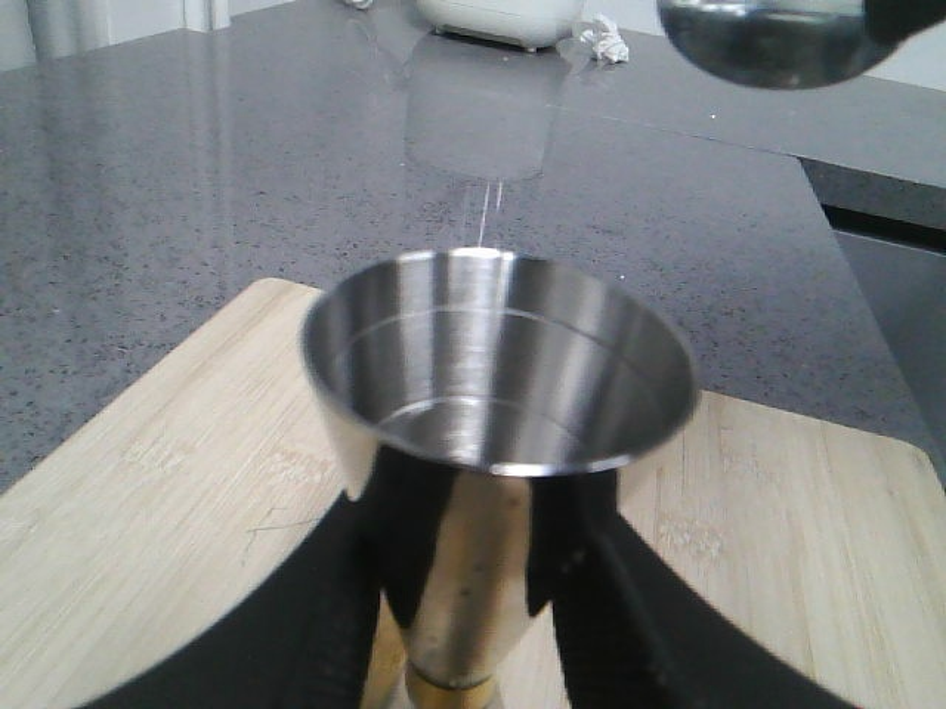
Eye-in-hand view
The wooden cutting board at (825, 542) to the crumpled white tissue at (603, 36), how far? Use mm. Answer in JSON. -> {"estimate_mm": 854}
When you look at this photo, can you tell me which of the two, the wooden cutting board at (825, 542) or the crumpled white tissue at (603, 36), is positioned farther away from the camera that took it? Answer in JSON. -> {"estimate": "crumpled white tissue"}
